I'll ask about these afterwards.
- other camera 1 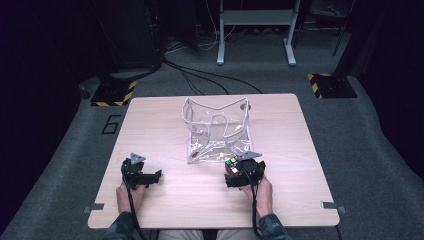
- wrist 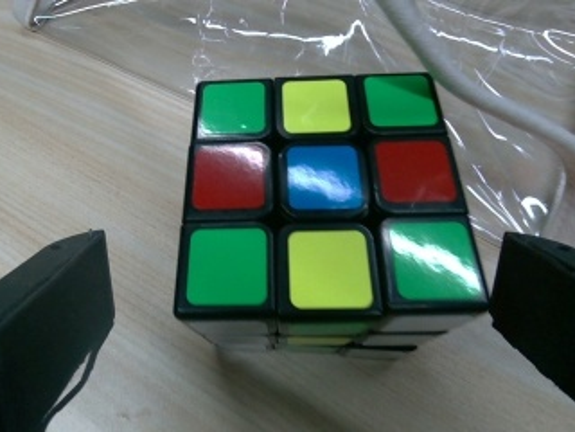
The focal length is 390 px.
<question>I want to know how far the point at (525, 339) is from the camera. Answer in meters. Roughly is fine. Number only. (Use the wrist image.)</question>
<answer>0.08</answer>
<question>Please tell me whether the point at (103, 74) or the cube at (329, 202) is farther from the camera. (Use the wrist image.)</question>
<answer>point at (103, 74)</answer>
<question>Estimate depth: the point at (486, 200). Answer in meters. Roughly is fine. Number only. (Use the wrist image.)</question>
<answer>0.14</answer>
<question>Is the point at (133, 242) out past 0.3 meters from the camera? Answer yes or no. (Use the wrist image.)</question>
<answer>No</answer>
